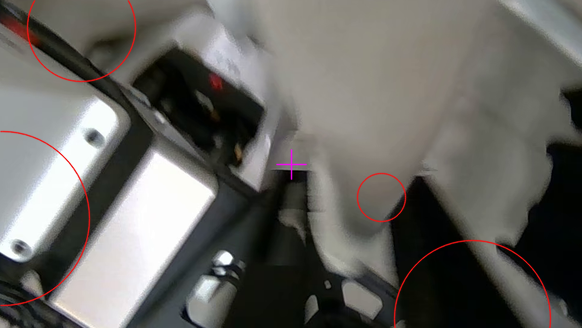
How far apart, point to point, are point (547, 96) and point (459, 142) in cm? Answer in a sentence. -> Going straight from point (547, 96) to point (459, 142) covers 26.7 centimeters.
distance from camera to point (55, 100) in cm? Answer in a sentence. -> In this image, the depth of point (55, 100) is roughly 29.6 centimeters.
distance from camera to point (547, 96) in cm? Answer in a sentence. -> Point (547, 96) lies at roughly 103.5 centimeters from the camera.
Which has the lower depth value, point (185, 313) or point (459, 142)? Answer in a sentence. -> Between point (185, 313) and point (459, 142), the one that comes first in depth is point (185, 313).
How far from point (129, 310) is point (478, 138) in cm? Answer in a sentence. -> The estimated distance from point (129, 310) to point (478, 138) is 100.4 centimeters.
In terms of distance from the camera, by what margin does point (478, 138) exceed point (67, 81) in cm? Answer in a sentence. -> Along the optical axis, point (478, 138) is offset behind point (67, 81) by 75.6 centimeters.
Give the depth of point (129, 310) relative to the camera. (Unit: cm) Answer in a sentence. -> As far as I can tell, point (129, 310) is 36.4 centimeters from the camera.
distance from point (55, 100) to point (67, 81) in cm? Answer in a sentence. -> The 3D distance between point (55, 100) and point (67, 81) comes to 3.1 centimeters.
